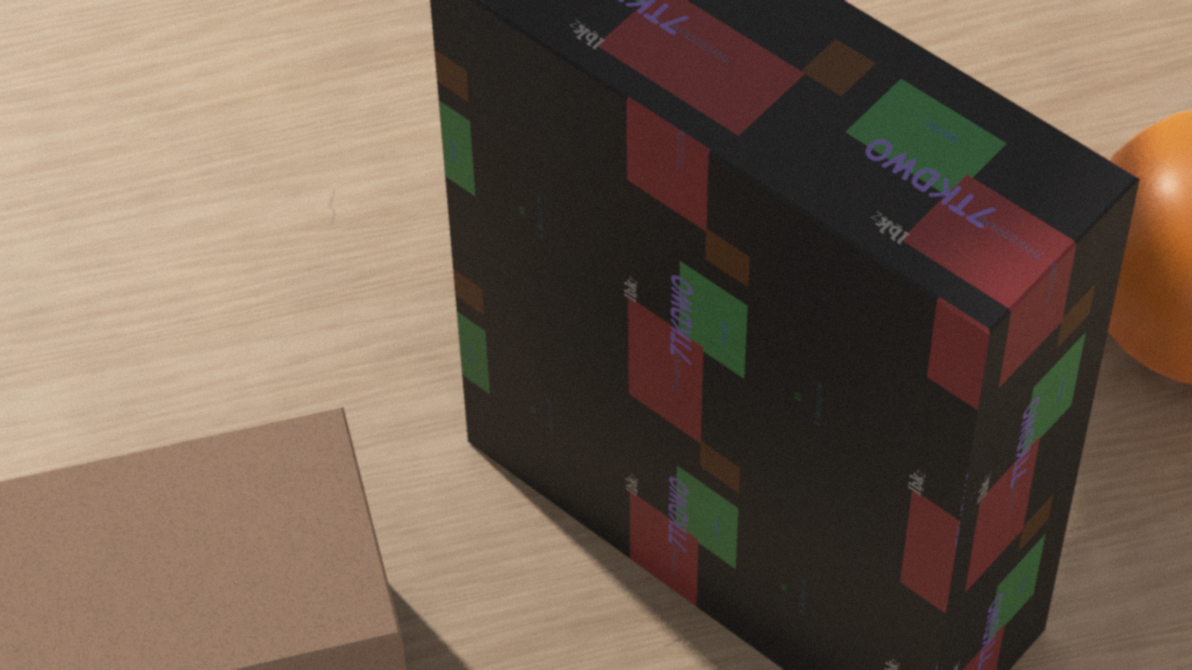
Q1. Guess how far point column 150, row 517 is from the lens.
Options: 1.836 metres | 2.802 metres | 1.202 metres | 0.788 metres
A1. 0.788 metres

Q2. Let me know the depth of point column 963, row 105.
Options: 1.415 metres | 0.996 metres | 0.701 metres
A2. 0.701 metres

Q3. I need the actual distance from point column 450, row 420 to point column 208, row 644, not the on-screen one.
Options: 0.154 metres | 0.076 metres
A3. 0.154 metres

